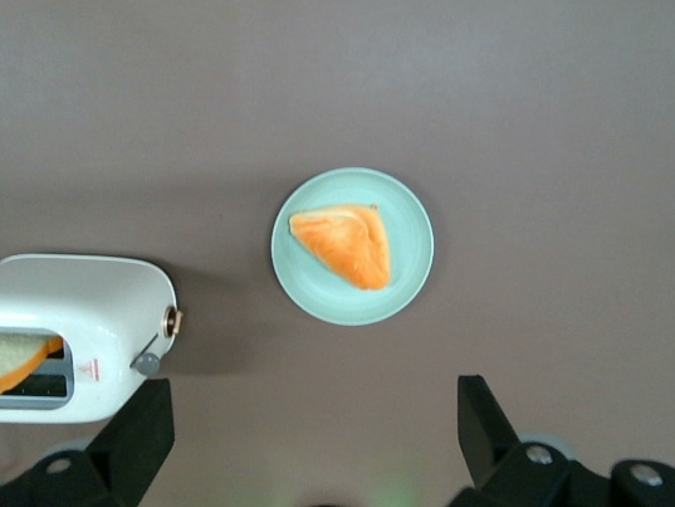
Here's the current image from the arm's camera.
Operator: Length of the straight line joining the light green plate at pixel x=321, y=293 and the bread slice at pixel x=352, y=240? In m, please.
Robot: 0.093
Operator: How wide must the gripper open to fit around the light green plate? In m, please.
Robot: 0.200
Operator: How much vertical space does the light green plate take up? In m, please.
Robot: 0.019
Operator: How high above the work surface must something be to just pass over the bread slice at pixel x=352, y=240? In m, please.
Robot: 0.047
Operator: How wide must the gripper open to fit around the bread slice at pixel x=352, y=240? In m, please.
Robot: 0.104
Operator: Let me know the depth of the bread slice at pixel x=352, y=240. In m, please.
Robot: 0.572
